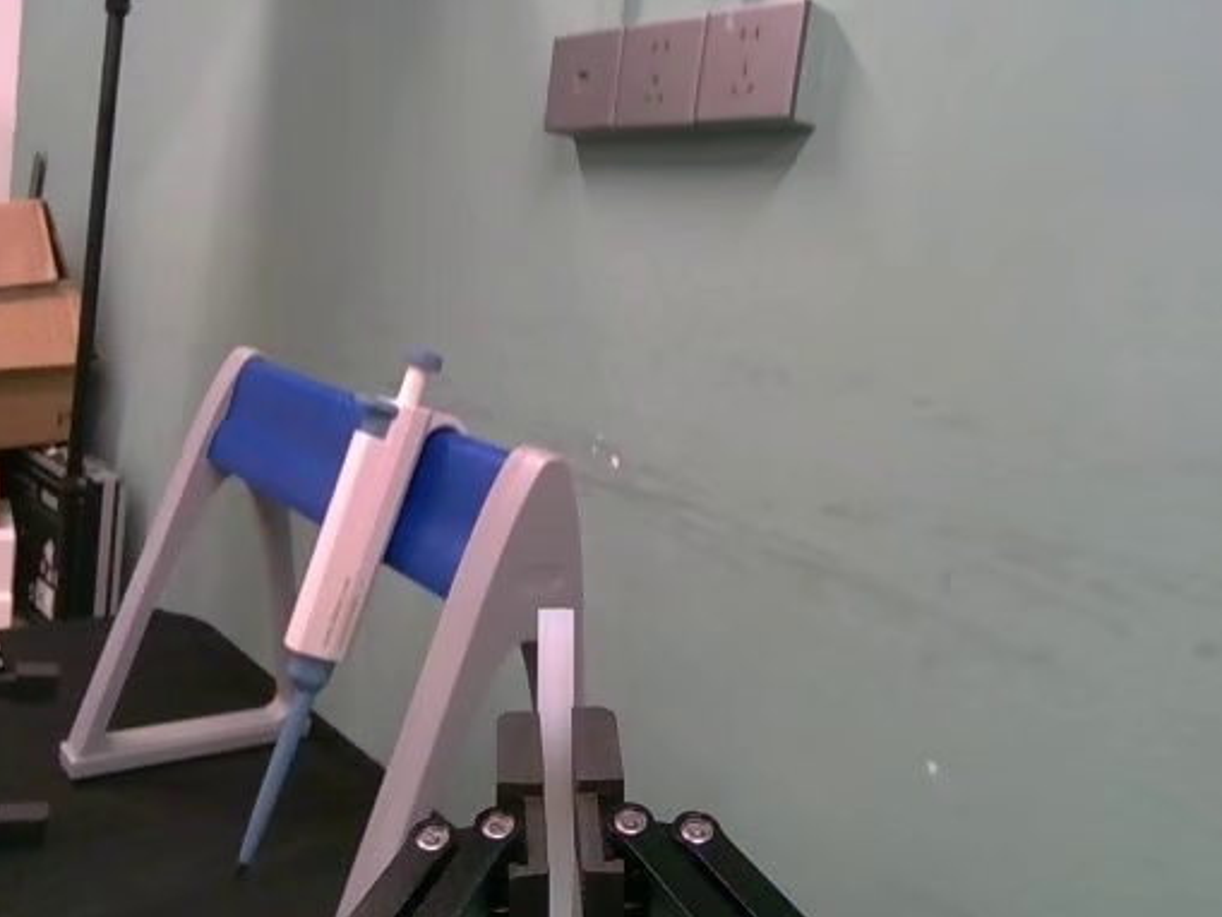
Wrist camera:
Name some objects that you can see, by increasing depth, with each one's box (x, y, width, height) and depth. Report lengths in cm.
- grey wall socket: [615, 17, 91, 113]; 77.2 cm
- grey wall socket: [545, 26, 79, 108]; 83.8 cm

